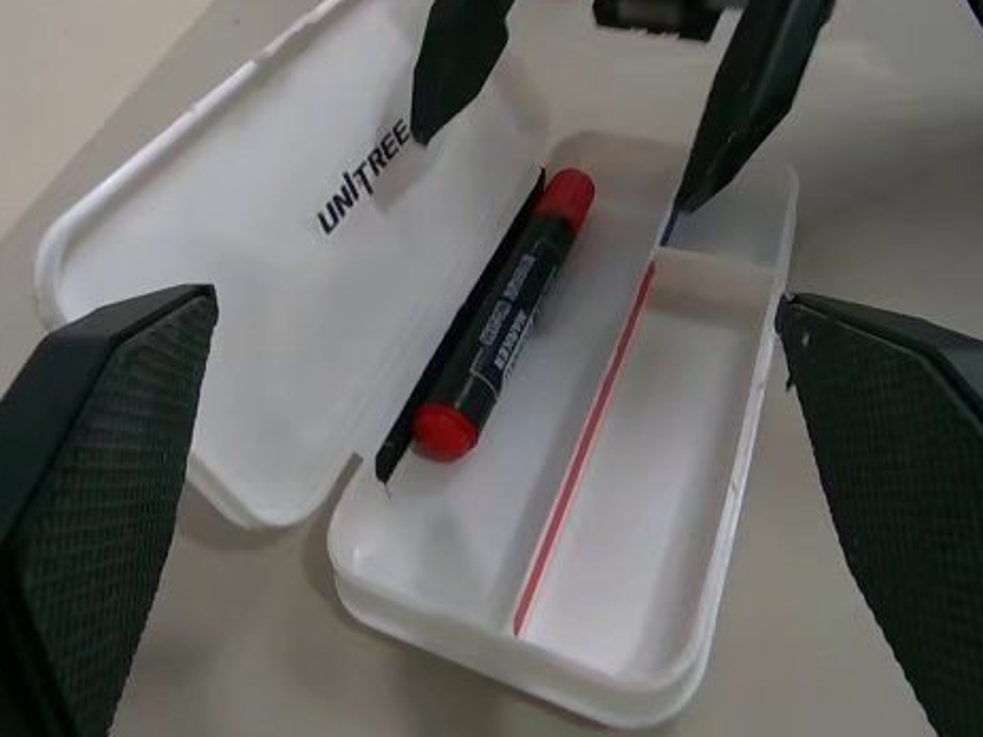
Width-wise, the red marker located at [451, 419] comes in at 16 millimetres.
